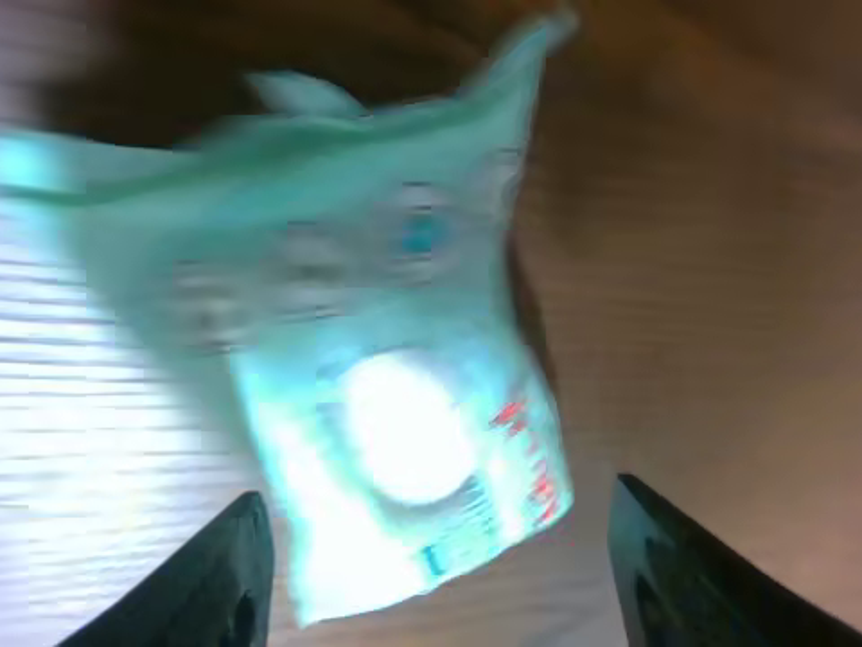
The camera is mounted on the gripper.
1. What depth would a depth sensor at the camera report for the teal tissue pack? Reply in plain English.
The scene depth at the teal tissue pack is 8.9 cm.
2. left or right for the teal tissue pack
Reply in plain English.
To grasp the teal tissue pack, the jaws have to slide left.
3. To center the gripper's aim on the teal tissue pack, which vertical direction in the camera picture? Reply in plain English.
Per the wrist feed, pointing the jaws at the teal tissue pack needs a move up.
